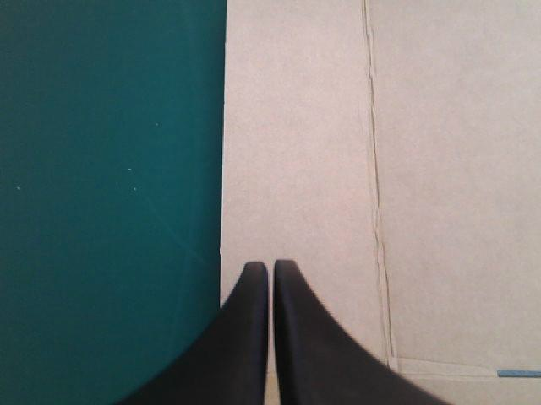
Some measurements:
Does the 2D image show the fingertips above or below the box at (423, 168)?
Below
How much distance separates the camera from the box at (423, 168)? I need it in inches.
11.7 inches
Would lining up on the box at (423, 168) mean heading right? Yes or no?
Yes
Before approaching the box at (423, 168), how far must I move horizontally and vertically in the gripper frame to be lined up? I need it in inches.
4.3 inches to the right, then 0.9 inches down
